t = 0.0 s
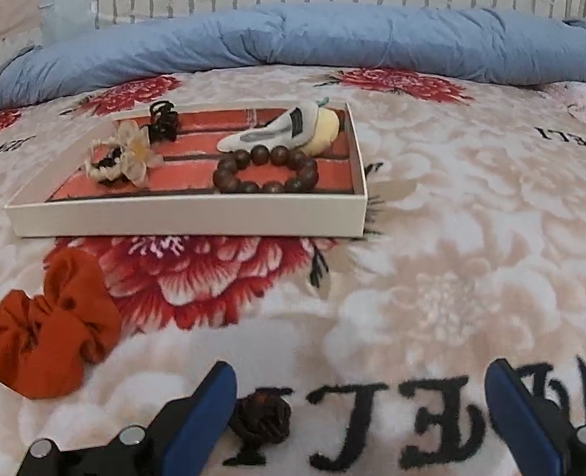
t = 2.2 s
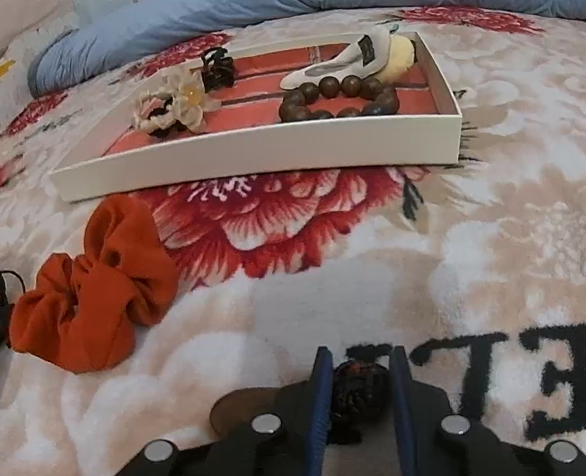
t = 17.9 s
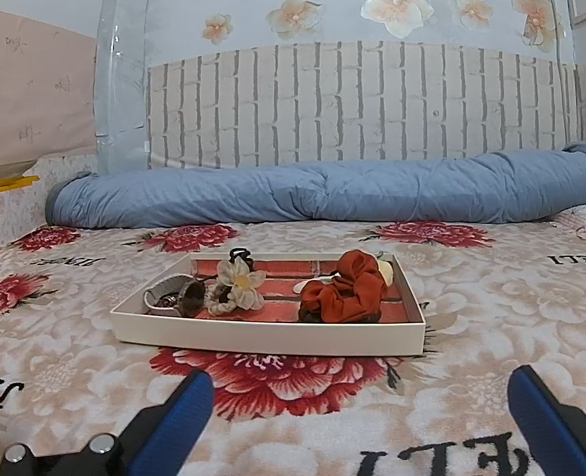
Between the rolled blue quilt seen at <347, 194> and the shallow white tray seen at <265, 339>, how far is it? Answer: It comes to 26.0 inches.
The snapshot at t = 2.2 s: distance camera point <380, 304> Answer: 5.8 inches, roughly.
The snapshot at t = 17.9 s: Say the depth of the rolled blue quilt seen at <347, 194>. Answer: The rolled blue quilt seen at <347, 194> sits about 36.6 inches away.
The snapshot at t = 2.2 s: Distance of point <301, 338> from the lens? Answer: Looks like 5.7 inches.
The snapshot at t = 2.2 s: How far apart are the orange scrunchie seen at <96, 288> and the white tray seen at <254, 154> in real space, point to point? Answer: Looks like 5.0 inches.
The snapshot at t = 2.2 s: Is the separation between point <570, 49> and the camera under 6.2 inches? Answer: no
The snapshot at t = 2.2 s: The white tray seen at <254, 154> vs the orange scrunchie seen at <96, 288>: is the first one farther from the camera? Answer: yes
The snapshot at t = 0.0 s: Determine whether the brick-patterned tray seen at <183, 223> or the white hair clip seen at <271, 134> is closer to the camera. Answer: The brick-patterned tray, it seems.
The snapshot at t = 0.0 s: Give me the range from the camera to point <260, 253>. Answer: Approximately 10.0 inches.
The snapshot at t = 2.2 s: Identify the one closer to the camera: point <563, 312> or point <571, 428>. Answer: Point <571, 428>, it seems.
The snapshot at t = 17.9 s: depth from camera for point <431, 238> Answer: The camera is 28.4 inches from point <431, 238>.
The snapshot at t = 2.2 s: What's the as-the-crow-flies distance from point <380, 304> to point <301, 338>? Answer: Somewhere around 1.4 inches.
